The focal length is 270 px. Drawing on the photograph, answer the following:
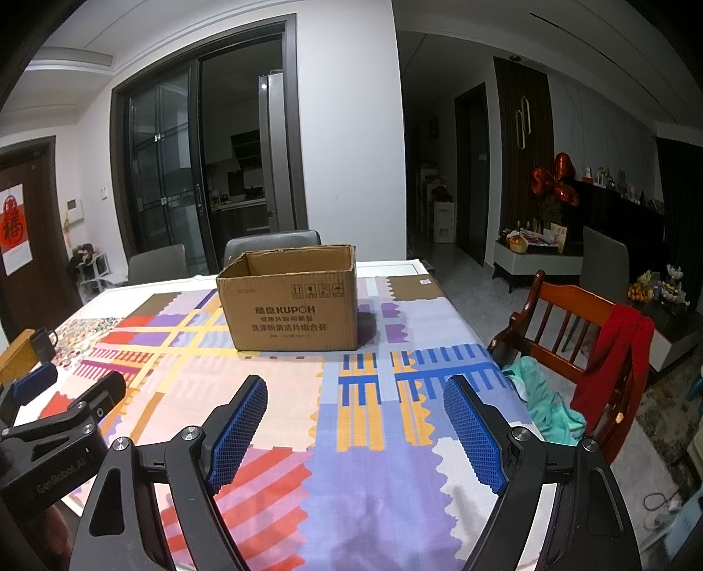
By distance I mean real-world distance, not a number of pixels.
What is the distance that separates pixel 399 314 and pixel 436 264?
98.28 inches

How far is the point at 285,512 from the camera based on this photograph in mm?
216

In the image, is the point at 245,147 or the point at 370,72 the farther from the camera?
the point at 245,147

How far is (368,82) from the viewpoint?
1.166 meters

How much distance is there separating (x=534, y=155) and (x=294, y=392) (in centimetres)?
281.0

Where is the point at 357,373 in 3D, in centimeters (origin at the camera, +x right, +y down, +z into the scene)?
(0.2, 11.2, 41.9)

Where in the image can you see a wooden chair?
[571, 338]

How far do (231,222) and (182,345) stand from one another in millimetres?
3394

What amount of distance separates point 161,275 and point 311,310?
954 mm

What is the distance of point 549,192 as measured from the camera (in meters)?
1.968

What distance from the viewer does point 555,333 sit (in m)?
1.606

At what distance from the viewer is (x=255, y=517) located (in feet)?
0.676

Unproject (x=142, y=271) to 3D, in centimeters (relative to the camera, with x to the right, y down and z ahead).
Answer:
(-97.0, -14.0, 94.7)

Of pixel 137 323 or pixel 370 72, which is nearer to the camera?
pixel 137 323

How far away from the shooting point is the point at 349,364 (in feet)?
1.441

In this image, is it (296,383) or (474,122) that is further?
(474,122)

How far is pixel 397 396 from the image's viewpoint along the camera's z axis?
36.8 centimetres

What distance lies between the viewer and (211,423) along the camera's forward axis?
7.5cm
